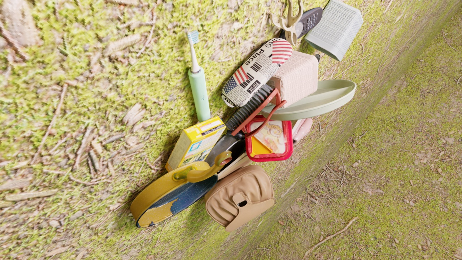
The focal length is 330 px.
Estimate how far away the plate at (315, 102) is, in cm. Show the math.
Edge pixels: (272, 119), (353, 81)
Physical size across the view: about 21.2 cm
Apparent size = sqrt((353 - 272)^2 + (119 - 81)^2) = 89 px
Distance = focal length * physical size / apparent size = 330 * 21.2 / 89 = 78.6 cm
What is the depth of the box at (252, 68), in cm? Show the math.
Edge pixels: (286, 40), (225, 103)
Physical size across the view: about 17.1 cm
Apparent size = sqrt((286 - 225)^2 + (103 - 40)^2) = 88 px
Distance = focal length * physical size / apparent size = 330 * 17.1 / 88 = 64.1 cm
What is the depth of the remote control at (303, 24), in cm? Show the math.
Edge pixels: (283, 38), (321, 8)
Physical size across the view: about 10.4 cm
Apparent size = sqrt((321 - 283)^2 + (38 - 8)^2) = 48 px
Distance = focal length * physical size / apparent size = 330 * 10.4 / 48 = 71.5 cm
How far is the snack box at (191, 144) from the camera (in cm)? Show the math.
Edge pixels: (219, 117), (168, 171)
Physical size across the view: about 14.9 cm
Apparent size = sqrt((219 - 168)^2 + (171 - 117)^2) = 74 px
Distance = focal length * physical size / apparent size = 330 * 14.9 / 74 = 66.4 cm
